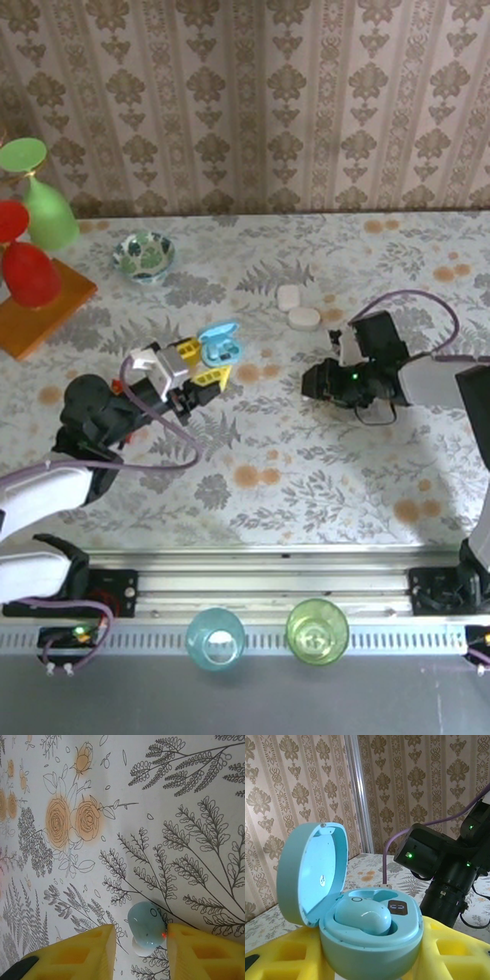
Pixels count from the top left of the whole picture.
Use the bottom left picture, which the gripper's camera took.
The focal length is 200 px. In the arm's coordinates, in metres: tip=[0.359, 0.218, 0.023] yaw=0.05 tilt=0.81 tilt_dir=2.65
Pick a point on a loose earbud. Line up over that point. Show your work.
Loose earbud: at (147, 929)
Going straight down, the gripper lands at: (141, 933)
Error right in the picture ≈ 0.003 m
Error up in the picture ≈ 0.003 m
Picture right, in the arm's axes = (cos(yaw), sin(yaw)) = (cos(0.05), sin(0.05)) = (0.999, 0.050)
Picture up, in the arm's axes = (-sin(yaw), cos(yaw)) = (-0.050, 0.999)
Move = error right * picture right + error up * picture up = 0.003 * (0.999, 0.050) + 0.003 * (-0.050, 0.999) = (0.003, 0.003) m
Goal = tip + move = (0.359, 0.218) + (0.003, 0.003) = (0.362, 0.221) m
Distance to move = sqrt(0.003^2 + 0.003^2) = 0.004 m
Lined up already (within 0.02 m)? 0.004 < 0.02, so yes
